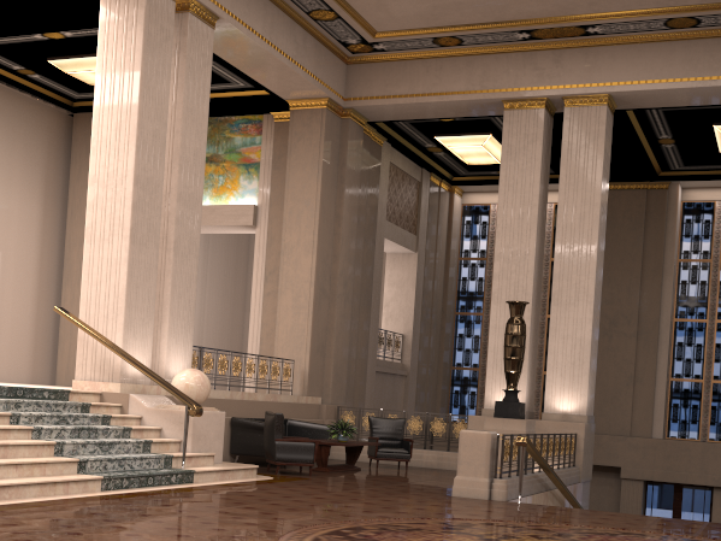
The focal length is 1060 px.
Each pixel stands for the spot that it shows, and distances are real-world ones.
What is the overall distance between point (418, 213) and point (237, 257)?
5983 millimetres

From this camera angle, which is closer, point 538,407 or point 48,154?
point 48,154

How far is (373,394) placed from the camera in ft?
70.8

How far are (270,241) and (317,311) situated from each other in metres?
1.91

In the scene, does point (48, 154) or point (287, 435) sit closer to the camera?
point (287, 435)

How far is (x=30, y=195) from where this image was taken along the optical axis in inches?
797

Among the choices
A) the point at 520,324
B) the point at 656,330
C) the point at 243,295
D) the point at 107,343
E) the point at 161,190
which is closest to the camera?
the point at 107,343

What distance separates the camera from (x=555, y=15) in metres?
17.4

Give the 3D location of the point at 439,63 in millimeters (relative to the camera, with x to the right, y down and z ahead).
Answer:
(1364, -3554, 19045)

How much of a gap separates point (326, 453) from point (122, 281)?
4.02 metres

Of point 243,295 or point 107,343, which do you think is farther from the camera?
point 243,295

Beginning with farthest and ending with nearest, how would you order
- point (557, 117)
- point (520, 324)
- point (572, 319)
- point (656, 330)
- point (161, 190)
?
point (656, 330), point (557, 117), point (572, 319), point (520, 324), point (161, 190)

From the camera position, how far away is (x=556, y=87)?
18209 mm

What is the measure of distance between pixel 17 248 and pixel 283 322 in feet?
17.5

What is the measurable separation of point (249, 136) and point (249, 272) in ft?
27.5

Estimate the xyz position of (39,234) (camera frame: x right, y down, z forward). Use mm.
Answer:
(-6211, -699, 20457)

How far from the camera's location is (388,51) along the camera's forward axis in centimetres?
1925

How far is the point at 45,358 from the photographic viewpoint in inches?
810

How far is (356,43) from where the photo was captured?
1895 cm

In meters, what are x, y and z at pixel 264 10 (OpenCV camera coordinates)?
(-1.48, -3.92, 16.65)

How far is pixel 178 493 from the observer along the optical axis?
10.6 meters

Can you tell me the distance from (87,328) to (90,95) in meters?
8.86

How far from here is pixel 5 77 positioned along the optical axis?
19.3 metres
